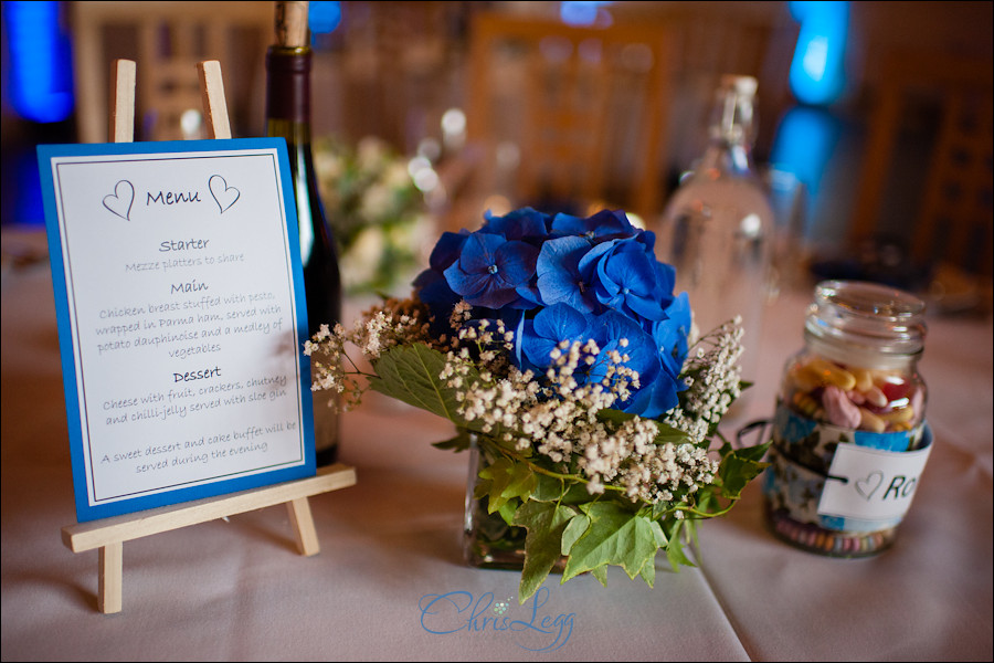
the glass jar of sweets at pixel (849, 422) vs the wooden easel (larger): The wooden easel
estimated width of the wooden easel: 15 centimetres
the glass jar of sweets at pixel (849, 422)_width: 9 centimetres
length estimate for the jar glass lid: 7 centimetres
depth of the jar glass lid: 56 centimetres
